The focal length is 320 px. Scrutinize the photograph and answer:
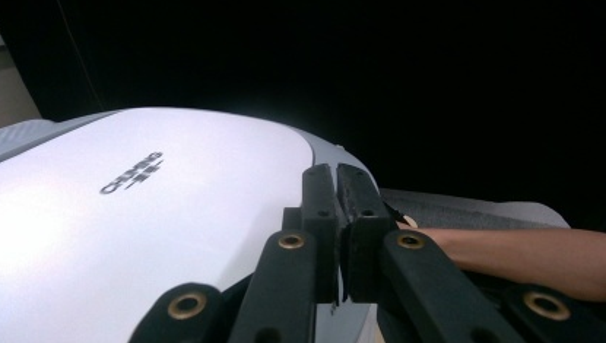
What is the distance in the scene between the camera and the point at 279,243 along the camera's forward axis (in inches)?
2.81

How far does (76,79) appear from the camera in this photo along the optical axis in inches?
53.56

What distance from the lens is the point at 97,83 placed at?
1.429m

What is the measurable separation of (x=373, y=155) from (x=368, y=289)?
113.9cm

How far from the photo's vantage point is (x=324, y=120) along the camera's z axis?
1.192m

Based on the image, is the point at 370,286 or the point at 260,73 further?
the point at 260,73

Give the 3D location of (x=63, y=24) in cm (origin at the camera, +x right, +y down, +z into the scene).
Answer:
(-95.7, -59.0, 125.4)

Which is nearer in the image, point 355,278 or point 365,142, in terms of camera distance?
point 355,278

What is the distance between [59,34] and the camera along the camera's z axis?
1.252 metres

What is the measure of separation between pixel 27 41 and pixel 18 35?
0.030 meters

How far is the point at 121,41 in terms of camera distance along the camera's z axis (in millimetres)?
1310

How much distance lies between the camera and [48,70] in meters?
1.263

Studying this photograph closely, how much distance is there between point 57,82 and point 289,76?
3.220ft

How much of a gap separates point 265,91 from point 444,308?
1233 millimetres

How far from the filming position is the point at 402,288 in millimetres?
62

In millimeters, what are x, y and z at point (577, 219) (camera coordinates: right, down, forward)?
(915, 160, 1049)

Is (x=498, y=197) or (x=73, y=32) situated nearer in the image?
(x=498, y=197)
